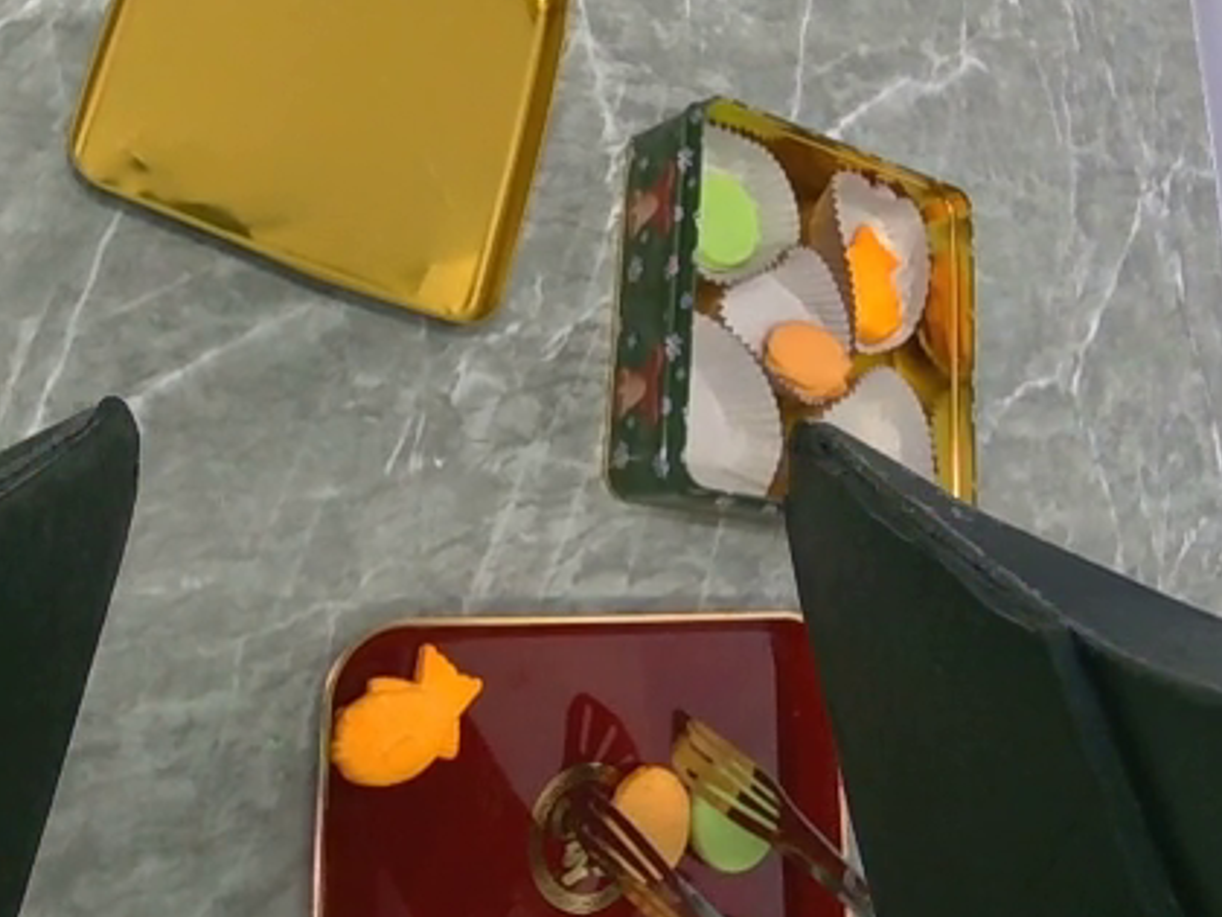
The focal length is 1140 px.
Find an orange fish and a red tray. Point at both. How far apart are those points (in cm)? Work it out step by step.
Orange fish: pixel (400, 726), depth ≈ 40.0 cm
Red tray: pixel (432, 906), depth ≈ 41.1 cm
Difference in the image plane ≈ 7.1 cm
Depth difference = 41.1 - 40.0 = 1.1 cm
Total distance = √(difference in the image plane² + depth difference²) = √(7.1² + 1.1²) = 7.2 cm
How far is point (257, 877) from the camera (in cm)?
38.6
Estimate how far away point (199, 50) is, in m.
0.431
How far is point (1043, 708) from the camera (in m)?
0.078
